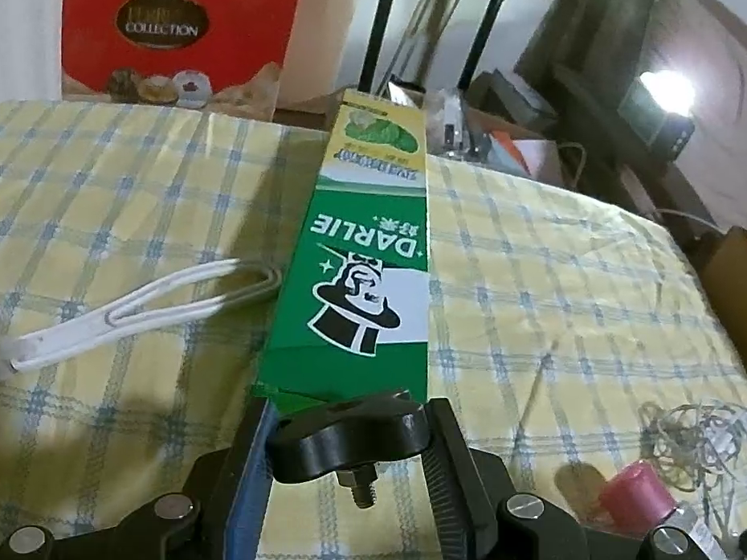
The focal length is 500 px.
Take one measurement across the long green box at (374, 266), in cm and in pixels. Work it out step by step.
Real size ≈ 5.4 cm
Edge pixels: (296, 245), (428, 282)
Size in pixels = √((428 - 296)² + (282 - 245)²) = 137 px
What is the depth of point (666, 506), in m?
0.168
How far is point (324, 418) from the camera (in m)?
0.106
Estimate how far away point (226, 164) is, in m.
0.289
